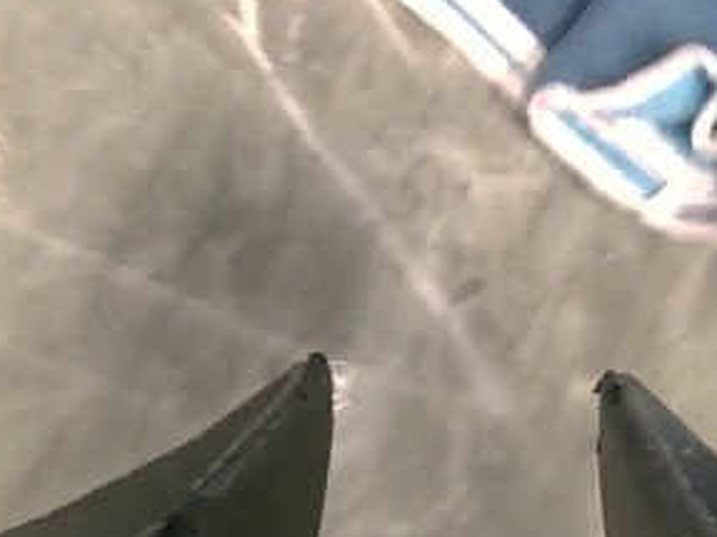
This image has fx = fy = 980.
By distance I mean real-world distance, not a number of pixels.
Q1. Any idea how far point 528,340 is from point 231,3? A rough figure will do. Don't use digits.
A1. One hundred five millimetres

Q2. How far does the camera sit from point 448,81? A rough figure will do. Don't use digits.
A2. Two hundred thirty-two millimetres

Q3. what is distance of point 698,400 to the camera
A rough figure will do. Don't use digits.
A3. Two hundred fifty-five millimetres

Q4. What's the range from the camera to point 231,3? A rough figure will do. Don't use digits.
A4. Two hundred eighteen millimetres

